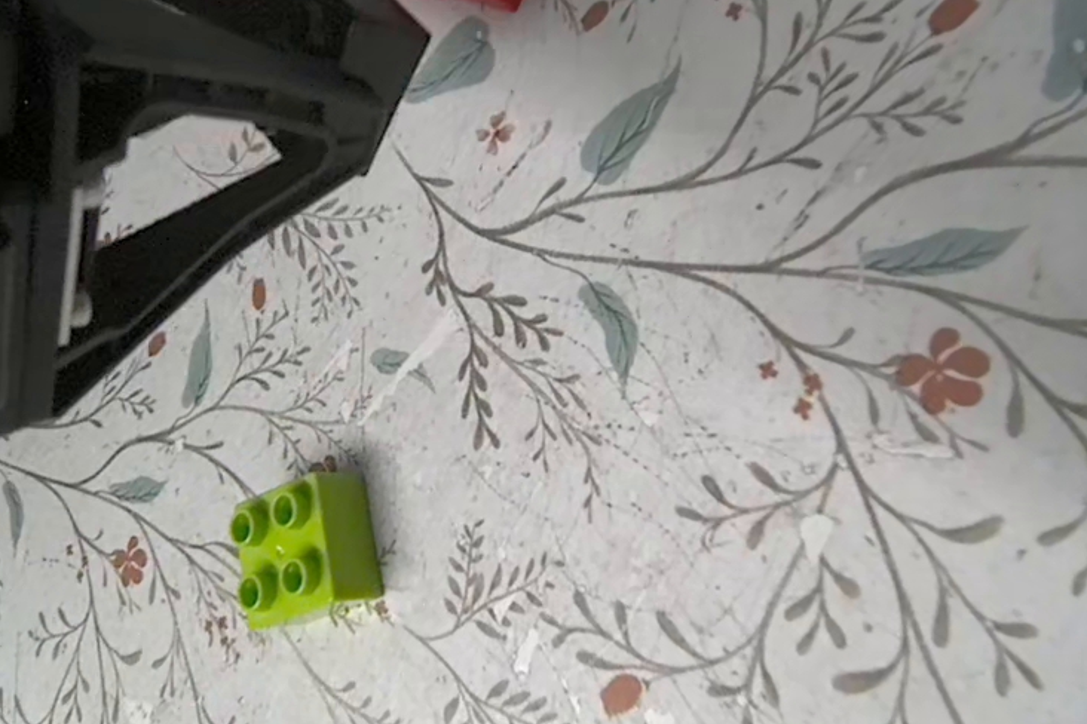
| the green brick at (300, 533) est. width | 36 mm |
